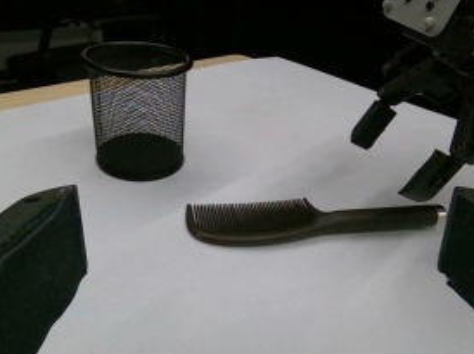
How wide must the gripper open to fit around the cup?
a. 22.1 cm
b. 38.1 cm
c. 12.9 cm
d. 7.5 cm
d. 7.5 cm
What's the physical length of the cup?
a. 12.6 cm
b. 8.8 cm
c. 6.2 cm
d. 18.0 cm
a. 12.6 cm
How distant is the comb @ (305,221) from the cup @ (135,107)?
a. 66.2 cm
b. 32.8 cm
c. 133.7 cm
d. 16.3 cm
d. 16.3 cm
